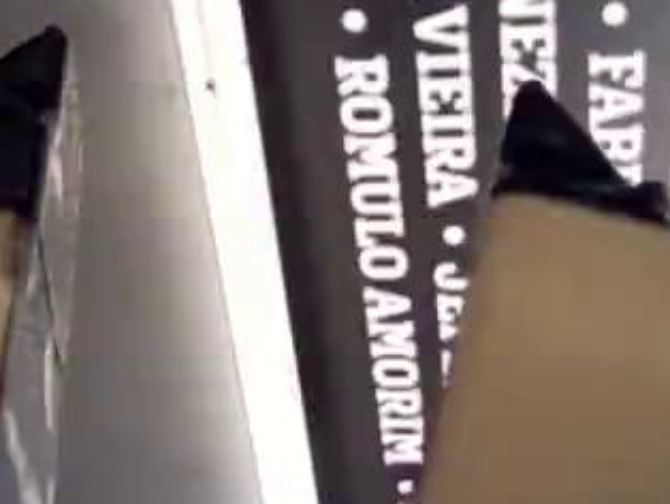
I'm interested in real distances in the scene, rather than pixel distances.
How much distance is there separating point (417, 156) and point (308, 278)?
113 mm

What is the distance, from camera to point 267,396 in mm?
633

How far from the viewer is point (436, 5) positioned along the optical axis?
55.0 cm

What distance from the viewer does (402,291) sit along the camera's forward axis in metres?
0.68

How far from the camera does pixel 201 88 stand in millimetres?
519

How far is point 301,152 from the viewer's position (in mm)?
622

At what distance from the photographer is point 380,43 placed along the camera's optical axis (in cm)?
56.9

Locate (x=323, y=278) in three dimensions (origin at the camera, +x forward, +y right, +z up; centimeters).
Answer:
(68.2, -0.7, -1.6)

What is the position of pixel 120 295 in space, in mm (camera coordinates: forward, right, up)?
(479, -92, -19)

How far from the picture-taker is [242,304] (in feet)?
1.94

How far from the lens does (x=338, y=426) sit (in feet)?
2.48

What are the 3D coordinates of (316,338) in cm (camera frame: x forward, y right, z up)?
(71.3, -1.2, -5.4)

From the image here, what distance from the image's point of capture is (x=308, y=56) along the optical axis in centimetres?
57.8

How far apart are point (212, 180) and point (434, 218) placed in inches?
5.92
